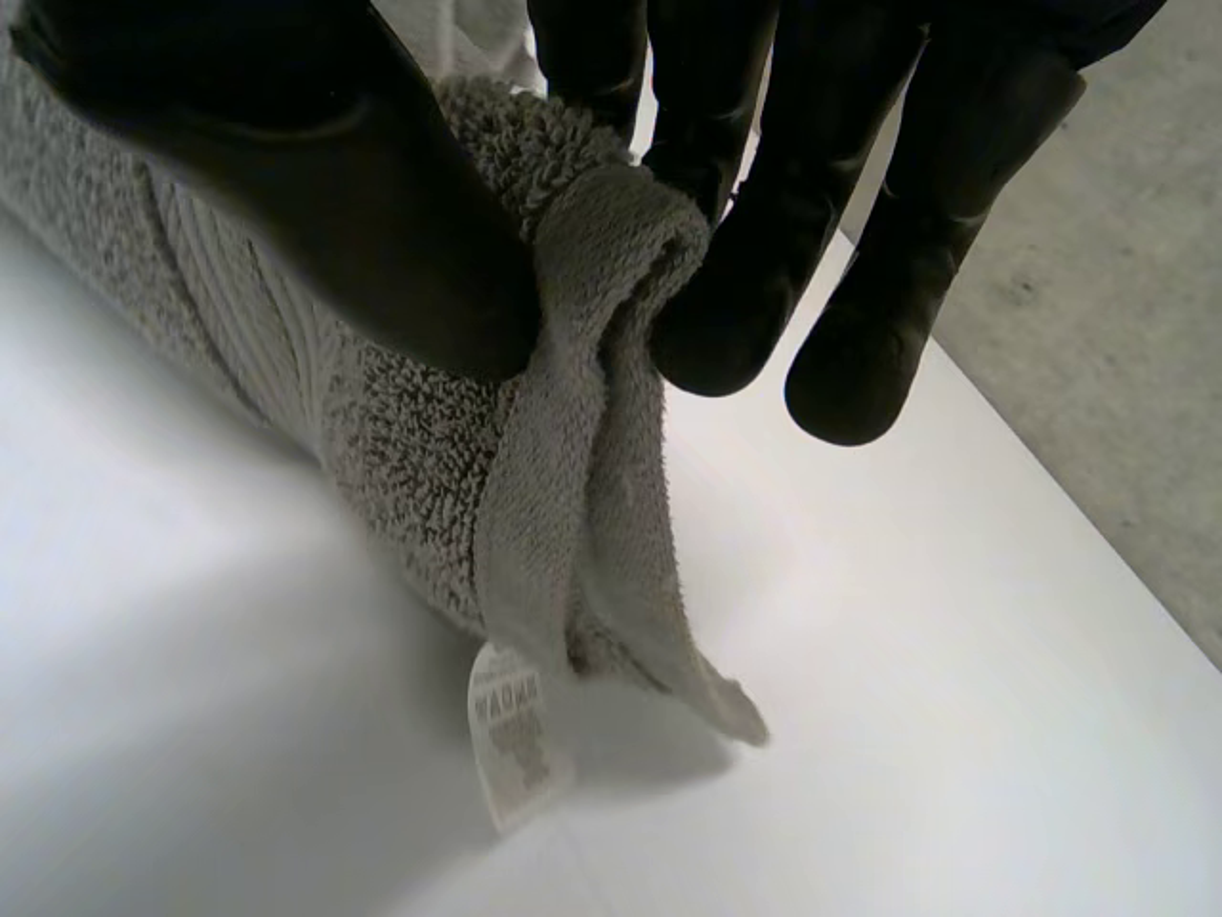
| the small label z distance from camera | 201 millimeters |
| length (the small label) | 45 millimeters |
